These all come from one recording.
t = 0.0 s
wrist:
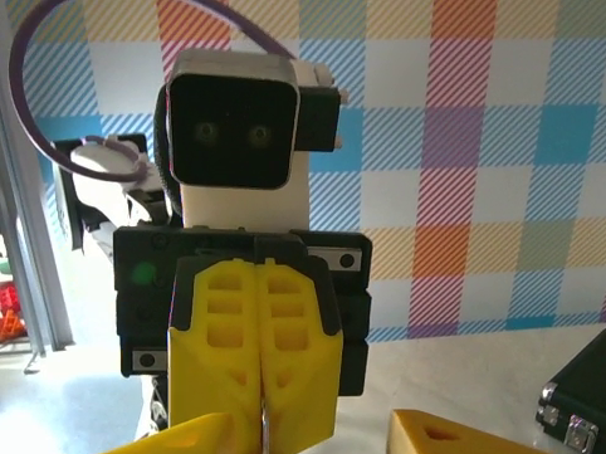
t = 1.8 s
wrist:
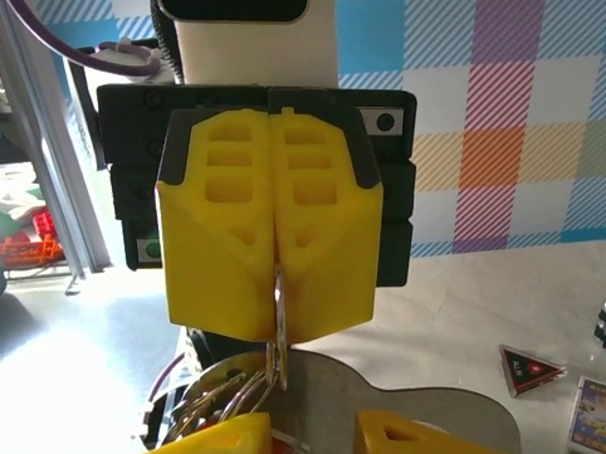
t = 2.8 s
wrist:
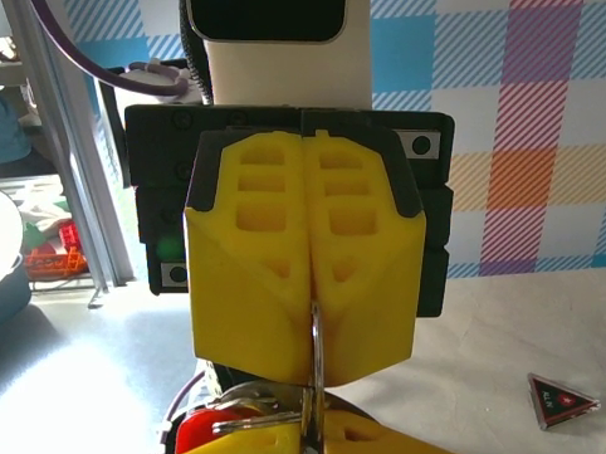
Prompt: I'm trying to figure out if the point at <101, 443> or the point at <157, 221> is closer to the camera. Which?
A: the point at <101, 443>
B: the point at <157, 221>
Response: B

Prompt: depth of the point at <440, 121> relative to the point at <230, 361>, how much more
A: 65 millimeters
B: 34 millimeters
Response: A

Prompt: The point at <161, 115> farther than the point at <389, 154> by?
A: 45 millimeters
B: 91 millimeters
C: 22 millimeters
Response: C

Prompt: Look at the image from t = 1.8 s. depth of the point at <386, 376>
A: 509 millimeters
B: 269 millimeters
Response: A

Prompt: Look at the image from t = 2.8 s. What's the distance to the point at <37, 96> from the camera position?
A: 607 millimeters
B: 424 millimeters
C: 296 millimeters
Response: A

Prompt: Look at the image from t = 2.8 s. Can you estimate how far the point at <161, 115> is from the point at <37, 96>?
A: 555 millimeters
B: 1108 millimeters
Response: A

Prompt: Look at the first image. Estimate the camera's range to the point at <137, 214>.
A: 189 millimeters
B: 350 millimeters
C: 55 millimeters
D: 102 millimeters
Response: B

